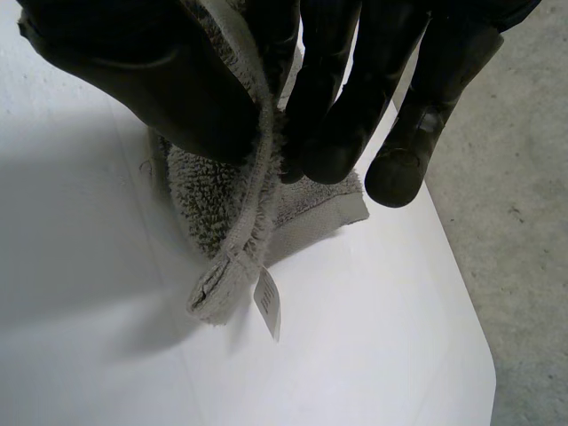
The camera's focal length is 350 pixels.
viewer distance to point (107, 343): 12.1 centimeters.
point (384, 328) depth (from camera): 29.5 centimeters.
point (444, 164) distance from point (432, 394): 38.1 centimeters.
